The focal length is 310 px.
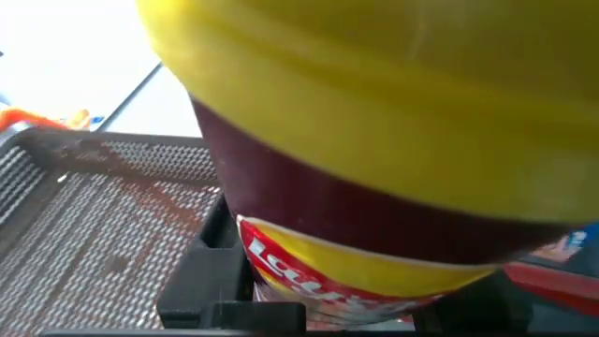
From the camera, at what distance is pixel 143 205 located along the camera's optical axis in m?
0.466

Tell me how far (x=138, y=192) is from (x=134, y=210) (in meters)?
0.029

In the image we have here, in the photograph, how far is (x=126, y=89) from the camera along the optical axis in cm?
166.7

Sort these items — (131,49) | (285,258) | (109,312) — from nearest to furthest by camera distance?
(285,258)
(109,312)
(131,49)

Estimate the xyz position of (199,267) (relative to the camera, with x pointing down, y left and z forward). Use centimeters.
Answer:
(2.3, 2.4, 7.5)

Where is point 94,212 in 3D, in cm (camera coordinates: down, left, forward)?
(6.1, 30.9, 47.0)

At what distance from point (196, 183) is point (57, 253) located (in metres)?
0.212

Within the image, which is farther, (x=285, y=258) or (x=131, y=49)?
(x=131, y=49)

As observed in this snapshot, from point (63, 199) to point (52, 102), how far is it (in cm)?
112.0

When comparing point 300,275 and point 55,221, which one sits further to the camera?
point 55,221

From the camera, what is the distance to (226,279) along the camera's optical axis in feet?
0.238

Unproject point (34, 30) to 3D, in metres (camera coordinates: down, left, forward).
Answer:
(-0.561, 1.048, 1.239)

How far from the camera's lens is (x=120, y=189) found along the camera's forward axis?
48.3 centimetres

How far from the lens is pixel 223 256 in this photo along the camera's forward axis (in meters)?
0.077

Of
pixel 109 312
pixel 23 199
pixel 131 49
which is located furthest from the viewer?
pixel 131 49

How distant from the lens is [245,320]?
0.064 meters

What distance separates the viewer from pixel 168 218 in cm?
45.0

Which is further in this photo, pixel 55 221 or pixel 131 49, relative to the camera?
pixel 131 49

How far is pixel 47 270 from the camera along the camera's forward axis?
1.402 ft

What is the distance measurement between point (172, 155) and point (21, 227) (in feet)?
0.822

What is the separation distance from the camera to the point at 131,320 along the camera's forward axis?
15.03 inches

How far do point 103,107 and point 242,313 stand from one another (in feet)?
5.884

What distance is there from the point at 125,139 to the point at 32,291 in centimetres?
23.3
